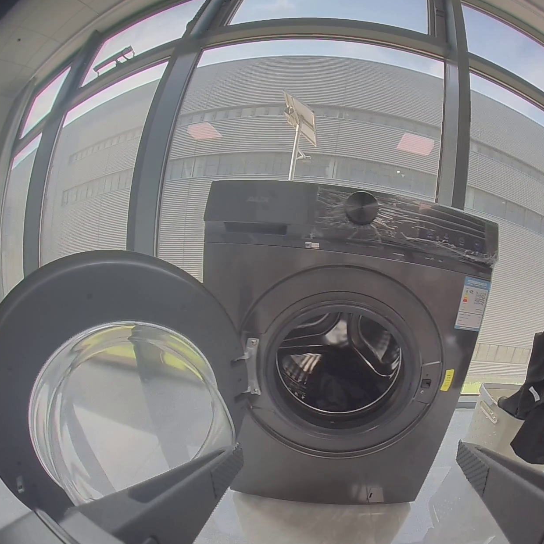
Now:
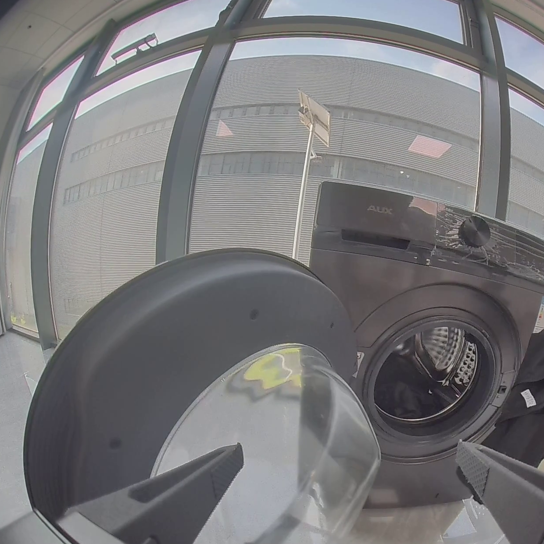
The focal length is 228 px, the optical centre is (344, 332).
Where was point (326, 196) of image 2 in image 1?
[212, 191]
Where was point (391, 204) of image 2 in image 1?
[270, 193]
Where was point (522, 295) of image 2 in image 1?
[438, 275]
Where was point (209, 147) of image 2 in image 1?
[175, 152]
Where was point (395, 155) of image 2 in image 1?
[348, 148]
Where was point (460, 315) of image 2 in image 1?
[357, 299]
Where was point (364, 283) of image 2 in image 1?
[249, 270]
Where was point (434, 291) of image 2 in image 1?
[323, 275]
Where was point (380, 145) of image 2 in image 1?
[333, 140]
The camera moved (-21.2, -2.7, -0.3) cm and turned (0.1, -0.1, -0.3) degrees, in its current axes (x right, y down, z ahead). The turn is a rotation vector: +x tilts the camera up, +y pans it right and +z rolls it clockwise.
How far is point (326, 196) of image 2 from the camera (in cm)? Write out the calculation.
In image 1: (212, 191)
Lens distortion: too large to triangulate
Depth ≈ 35.7 cm
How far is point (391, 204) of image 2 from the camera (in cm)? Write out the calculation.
In image 1: (270, 193)
Lens distortion: too large to triangulate
Depth ≈ 36.5 cm
